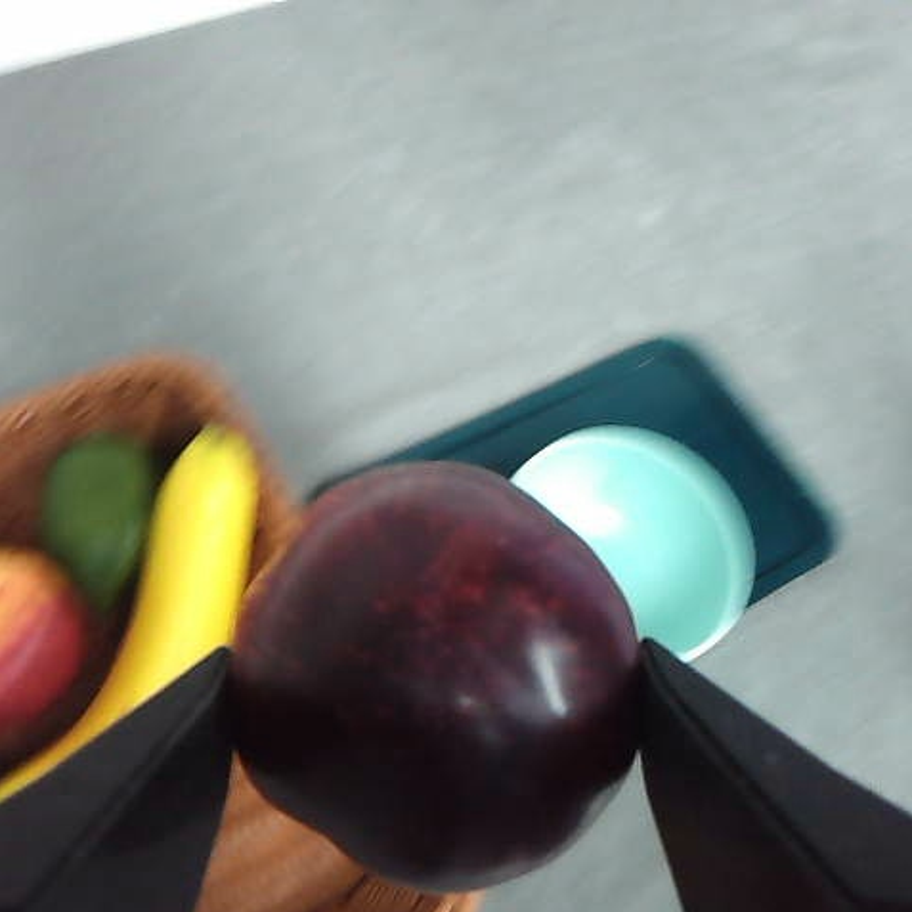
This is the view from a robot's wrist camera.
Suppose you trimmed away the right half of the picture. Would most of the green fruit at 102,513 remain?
yes
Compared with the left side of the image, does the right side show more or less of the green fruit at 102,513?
less
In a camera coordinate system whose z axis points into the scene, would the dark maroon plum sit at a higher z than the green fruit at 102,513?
no
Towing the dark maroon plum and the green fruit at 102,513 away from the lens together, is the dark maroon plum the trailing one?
yes
